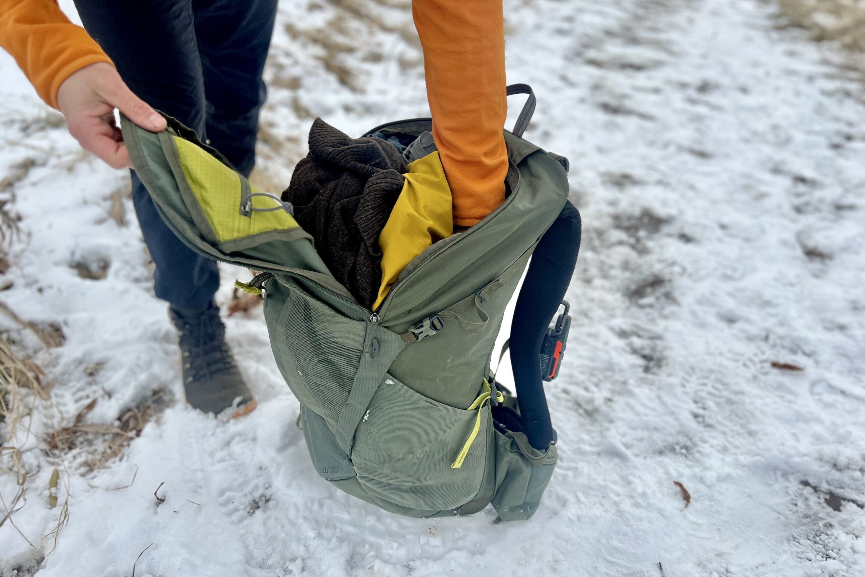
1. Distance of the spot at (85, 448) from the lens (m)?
1.049 m
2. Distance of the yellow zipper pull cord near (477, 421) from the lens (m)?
0.877 m
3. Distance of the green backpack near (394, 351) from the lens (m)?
0.754 m
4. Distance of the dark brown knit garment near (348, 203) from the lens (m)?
0.747 m
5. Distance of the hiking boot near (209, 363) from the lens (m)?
1.124 m
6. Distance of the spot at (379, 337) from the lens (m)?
0.748 m
